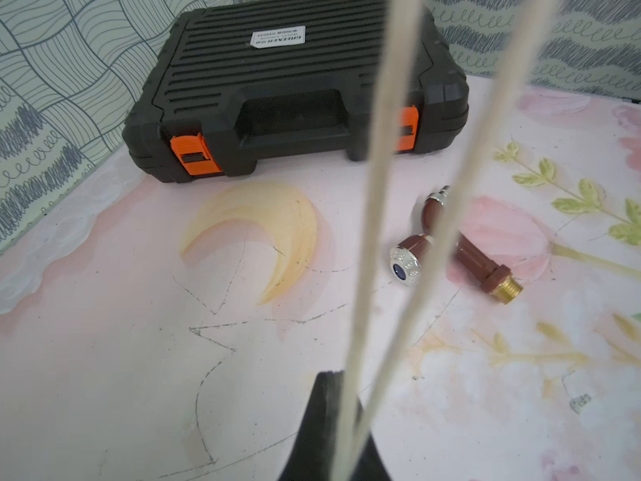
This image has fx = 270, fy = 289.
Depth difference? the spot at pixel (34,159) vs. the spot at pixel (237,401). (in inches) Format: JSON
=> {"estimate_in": 5.3}
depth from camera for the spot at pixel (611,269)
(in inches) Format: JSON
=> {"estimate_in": 9.0}
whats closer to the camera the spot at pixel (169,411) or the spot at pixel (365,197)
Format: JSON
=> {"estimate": "spot at pixel (169,411)"}
